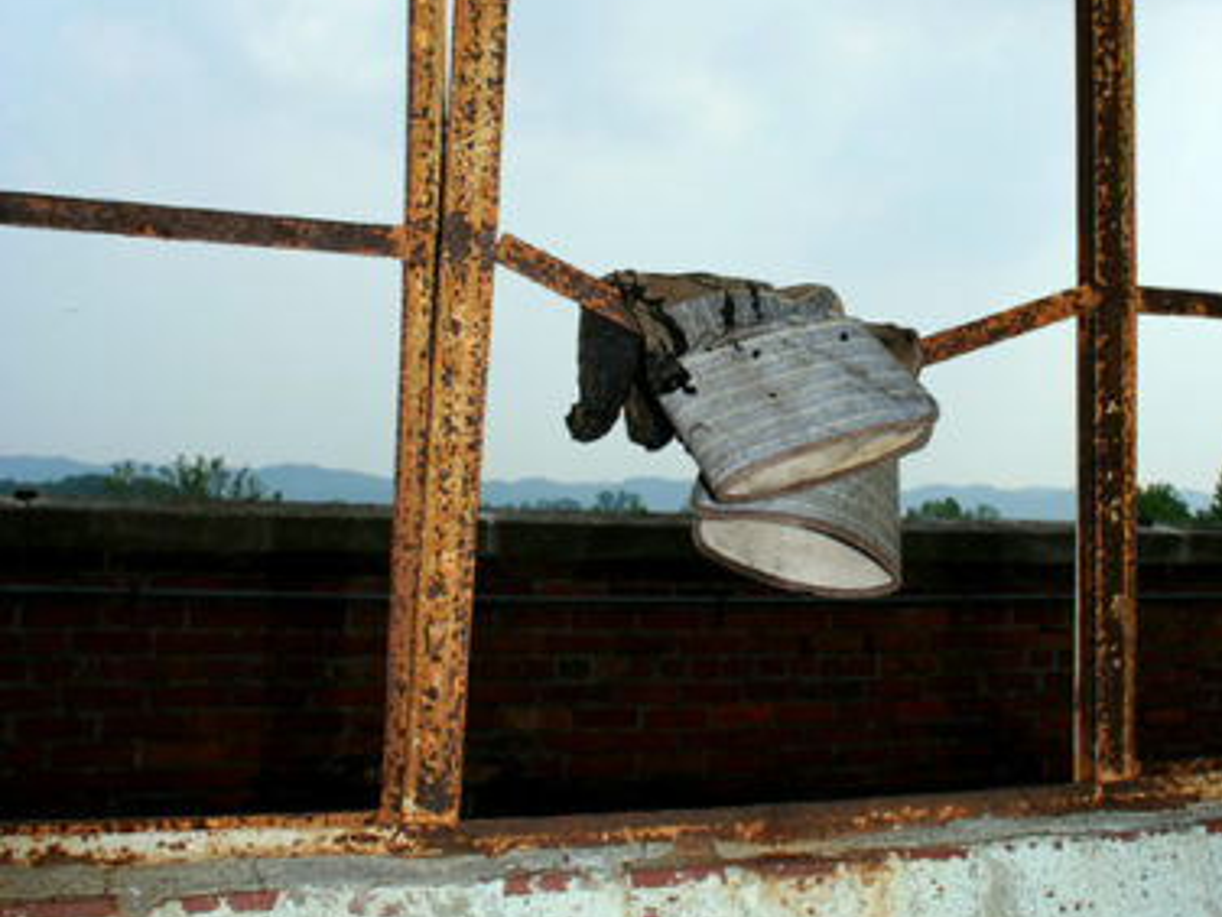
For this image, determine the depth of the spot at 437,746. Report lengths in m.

0.769 m.

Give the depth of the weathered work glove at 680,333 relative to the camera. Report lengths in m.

0.802 m.

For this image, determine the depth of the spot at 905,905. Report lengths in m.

0.827 m.

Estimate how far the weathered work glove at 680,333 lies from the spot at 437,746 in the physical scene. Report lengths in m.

0.231 m.

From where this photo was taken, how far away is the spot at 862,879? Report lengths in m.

0.821 m.

